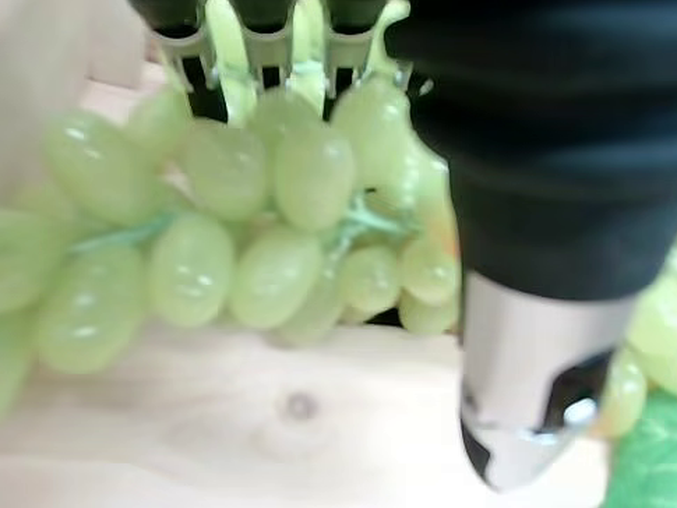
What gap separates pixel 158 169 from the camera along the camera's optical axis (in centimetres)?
10.9

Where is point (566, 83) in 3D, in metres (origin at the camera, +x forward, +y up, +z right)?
(0.048, 0.017, 0.023)

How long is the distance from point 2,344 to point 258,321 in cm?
5.6

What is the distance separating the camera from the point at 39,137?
0.14 meters

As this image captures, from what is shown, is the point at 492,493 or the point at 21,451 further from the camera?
the point at 492,493

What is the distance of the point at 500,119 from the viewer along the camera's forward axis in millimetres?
54

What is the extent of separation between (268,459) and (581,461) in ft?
0.35

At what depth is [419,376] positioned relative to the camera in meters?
0.15

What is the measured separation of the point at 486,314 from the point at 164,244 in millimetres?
71

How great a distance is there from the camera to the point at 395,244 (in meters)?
0.13

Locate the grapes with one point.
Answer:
(225, 250)

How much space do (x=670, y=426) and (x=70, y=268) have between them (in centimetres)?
18.5

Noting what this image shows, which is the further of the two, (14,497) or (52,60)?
(52,60)

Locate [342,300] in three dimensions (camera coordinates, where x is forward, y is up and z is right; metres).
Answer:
(0.130, -0.014, 0.001)

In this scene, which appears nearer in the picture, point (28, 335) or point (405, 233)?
point (28, 335)

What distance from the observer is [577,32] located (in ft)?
0.15

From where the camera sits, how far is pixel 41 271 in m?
0.09

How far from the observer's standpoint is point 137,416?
11.5 cm
